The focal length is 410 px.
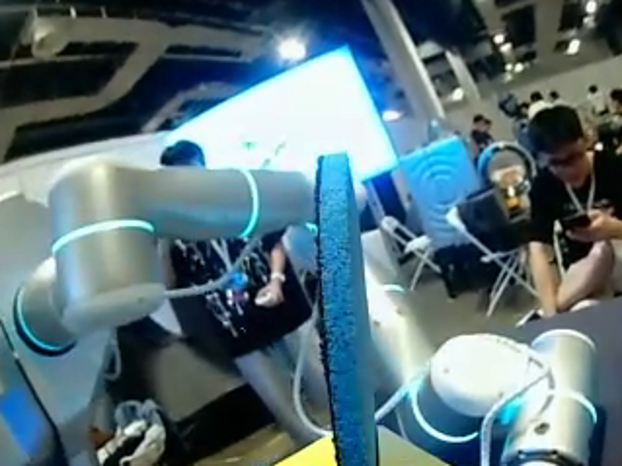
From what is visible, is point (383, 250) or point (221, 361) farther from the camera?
point (383, 250)

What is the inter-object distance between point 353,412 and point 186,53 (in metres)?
5.79

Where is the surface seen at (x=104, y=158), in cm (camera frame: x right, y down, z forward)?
(-22.7, -8.5, 40.5)

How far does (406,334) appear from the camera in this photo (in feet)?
1.73

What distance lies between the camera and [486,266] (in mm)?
2911

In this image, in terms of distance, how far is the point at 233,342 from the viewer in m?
1.67

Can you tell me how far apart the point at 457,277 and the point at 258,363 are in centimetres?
229.6

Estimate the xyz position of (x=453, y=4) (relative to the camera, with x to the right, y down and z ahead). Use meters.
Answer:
(2.098, -3.695, 5.518)

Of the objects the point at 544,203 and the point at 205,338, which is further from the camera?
the point at 205,338

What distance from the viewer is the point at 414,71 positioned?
5.42 meters

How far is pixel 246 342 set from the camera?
64.82 inches

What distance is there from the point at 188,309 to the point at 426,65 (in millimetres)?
4908

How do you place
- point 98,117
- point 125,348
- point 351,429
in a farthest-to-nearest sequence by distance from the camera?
1. point 98,117
2. point 125,348
3. point 351,429

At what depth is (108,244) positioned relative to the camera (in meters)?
0.39

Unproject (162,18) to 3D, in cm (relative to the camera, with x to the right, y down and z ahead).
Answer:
(-195.8, -276.7, 452.5)

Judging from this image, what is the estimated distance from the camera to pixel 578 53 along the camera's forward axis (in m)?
5.20

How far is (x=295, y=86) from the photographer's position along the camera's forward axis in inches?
73.25

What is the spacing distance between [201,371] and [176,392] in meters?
0.25

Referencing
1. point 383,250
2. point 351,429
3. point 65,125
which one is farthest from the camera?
point 65,125

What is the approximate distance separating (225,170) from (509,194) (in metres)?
2.79

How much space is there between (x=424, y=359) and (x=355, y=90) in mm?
1571

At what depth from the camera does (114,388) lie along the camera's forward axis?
7.519ft
